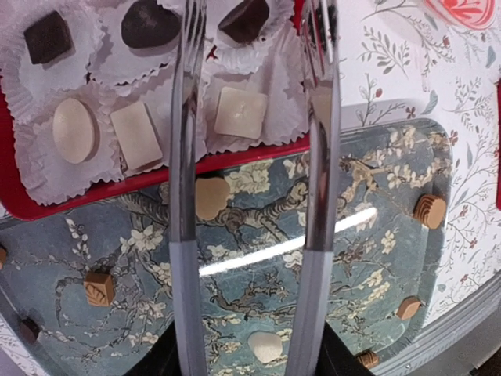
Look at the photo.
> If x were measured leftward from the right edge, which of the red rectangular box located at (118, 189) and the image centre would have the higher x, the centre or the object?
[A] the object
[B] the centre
A
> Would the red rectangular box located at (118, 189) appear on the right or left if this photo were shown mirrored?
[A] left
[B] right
B
